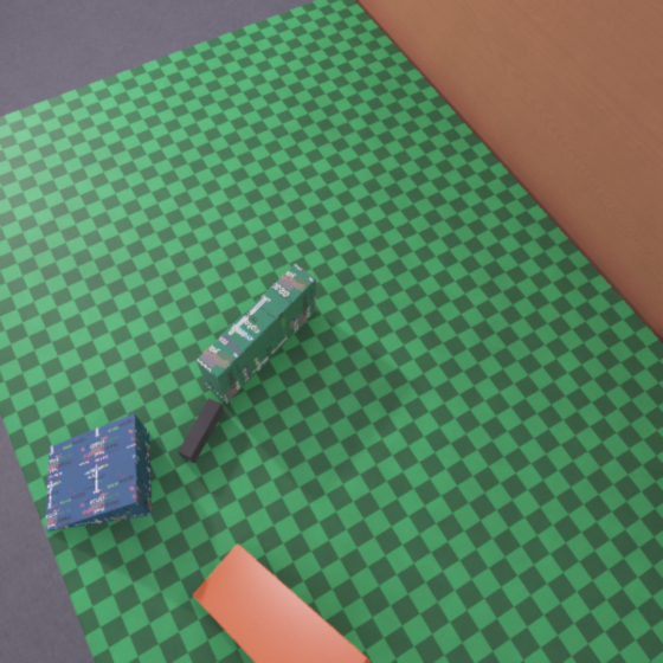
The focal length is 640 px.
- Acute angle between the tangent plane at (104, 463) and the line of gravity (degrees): 59
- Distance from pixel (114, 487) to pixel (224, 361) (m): 0.15
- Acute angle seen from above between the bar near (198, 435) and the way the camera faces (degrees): 22
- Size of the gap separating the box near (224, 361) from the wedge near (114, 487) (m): 0.08
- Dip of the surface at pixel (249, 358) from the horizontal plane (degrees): 90
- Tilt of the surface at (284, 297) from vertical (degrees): 89
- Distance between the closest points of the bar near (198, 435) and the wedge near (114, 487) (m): 0.03
